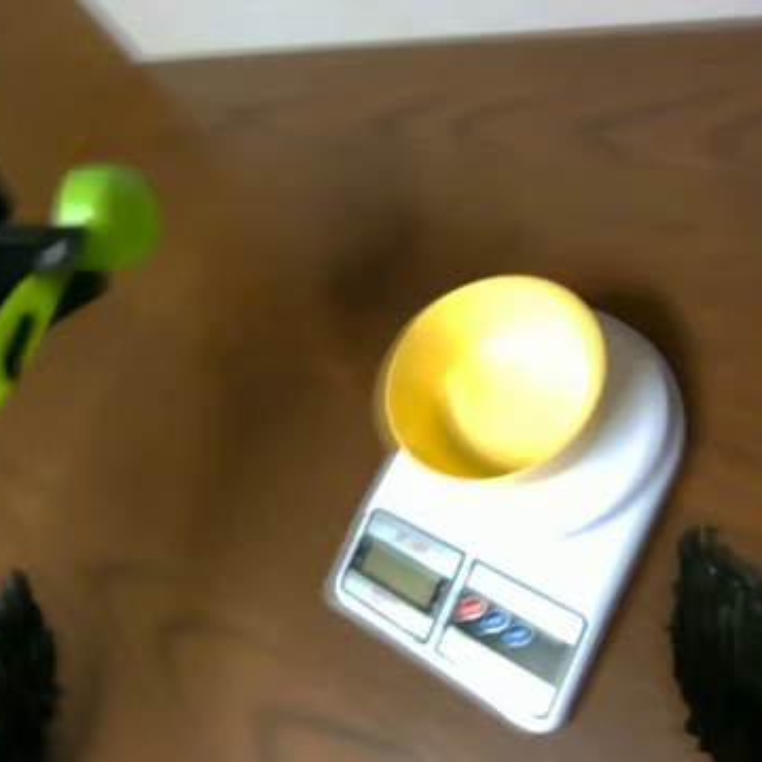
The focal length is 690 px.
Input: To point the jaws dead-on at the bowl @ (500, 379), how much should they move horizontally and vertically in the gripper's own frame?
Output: 9.2 cm right and 9.5 cm down.
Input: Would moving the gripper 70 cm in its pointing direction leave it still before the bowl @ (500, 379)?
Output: Nope.
